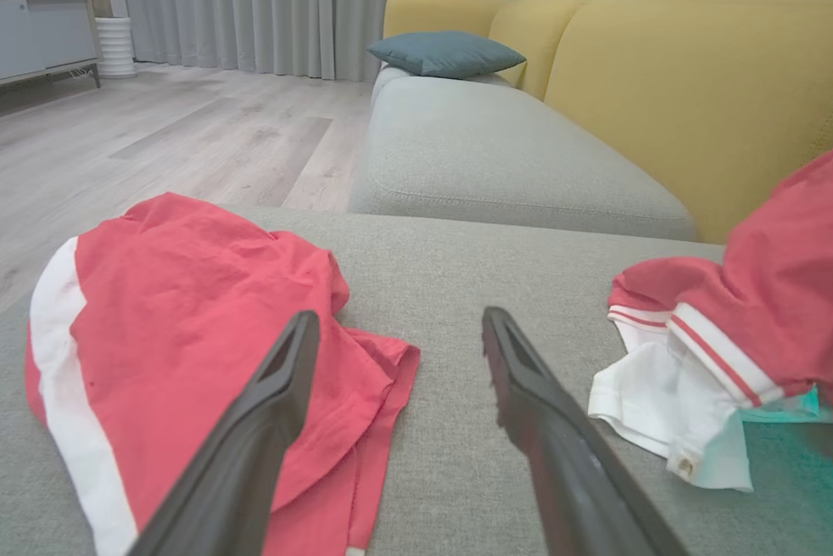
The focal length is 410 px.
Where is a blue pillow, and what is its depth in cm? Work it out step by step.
Position in the image: (444, 50)
Opposite edges: (369, 47), (526, 61)
Span in pixels = √((526 - 369)² + (61 - 47)²) = 158 px
Real span ≈ 65.2 cm
Depth = focal length · real span / span in pixels = 410 · 65.2 / 158 = 169.2 cm
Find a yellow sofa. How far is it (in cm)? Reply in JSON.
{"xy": [703, 72], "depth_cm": 72.6}
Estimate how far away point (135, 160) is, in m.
1.517
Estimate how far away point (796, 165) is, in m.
0.552
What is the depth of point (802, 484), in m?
0.207
